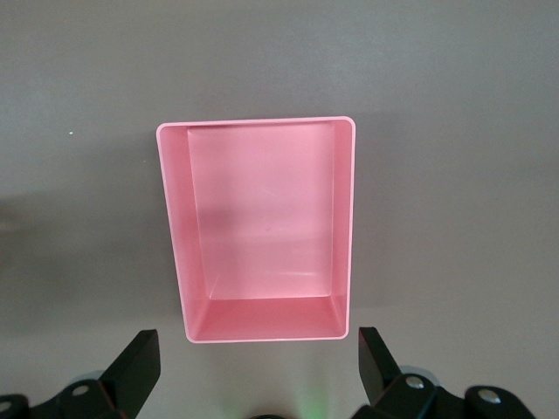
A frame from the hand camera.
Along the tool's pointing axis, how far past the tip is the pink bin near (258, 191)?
37.8cm
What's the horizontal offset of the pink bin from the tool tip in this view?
left by 2.1cm
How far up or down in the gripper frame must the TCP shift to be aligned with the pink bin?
up by 4.7cm
